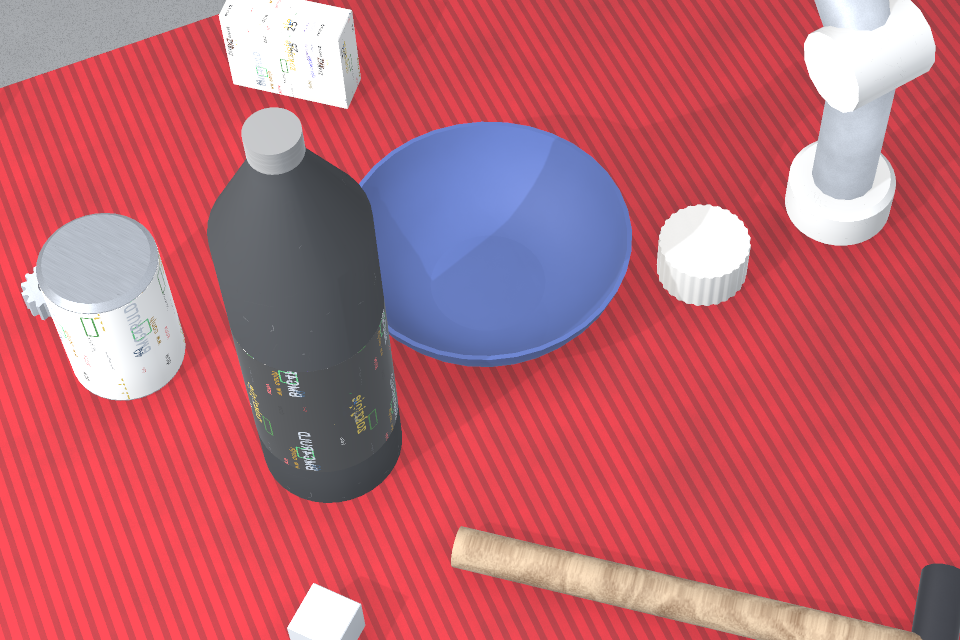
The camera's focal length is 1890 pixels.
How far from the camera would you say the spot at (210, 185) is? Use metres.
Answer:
1.31 m
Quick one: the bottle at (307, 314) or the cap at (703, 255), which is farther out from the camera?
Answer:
the cap
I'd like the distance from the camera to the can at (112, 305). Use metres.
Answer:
1.13 m
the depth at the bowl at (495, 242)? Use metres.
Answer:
1.27 m
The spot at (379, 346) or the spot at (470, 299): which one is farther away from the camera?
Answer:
the spot at (470, 299)
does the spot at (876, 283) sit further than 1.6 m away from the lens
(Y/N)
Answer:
N
